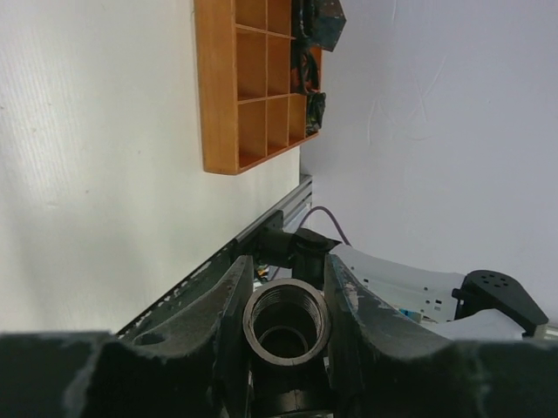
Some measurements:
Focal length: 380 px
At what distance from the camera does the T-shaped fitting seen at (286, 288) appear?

0.117 meters

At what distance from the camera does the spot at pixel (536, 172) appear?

0.739 meters

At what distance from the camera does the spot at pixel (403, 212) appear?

0.872 meters

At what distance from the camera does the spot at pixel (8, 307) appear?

0.280 meters

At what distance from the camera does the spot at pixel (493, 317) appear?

0.396 meters

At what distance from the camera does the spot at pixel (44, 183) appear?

0.292 meters

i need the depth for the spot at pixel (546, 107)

0.695 meters

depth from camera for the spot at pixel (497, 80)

0.709 meters

